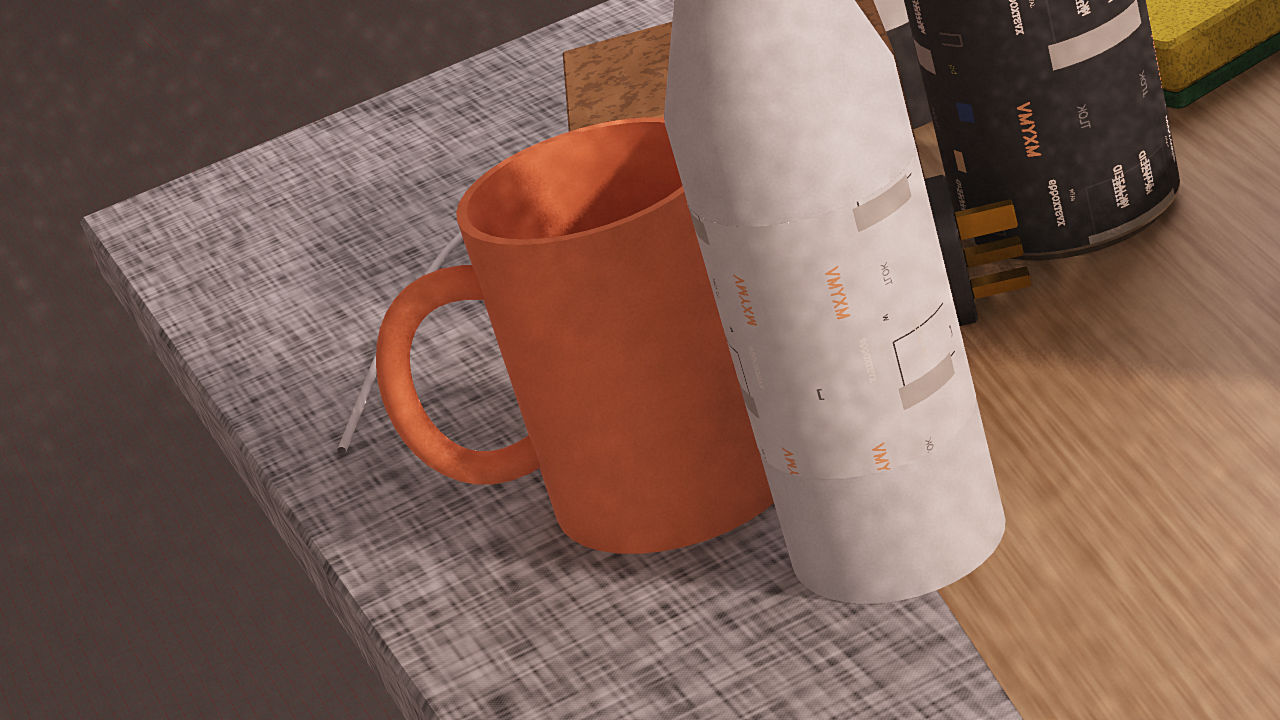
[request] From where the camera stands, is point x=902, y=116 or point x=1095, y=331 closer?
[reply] Point x=902, y=116.
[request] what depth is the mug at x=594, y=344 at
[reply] About 72.3 cm.
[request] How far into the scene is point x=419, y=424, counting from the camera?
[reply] About 75.7 cm.
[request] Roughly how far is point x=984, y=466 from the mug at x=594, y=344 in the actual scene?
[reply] About 11.1 cm.
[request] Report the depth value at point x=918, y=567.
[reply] About 69.5 cm.
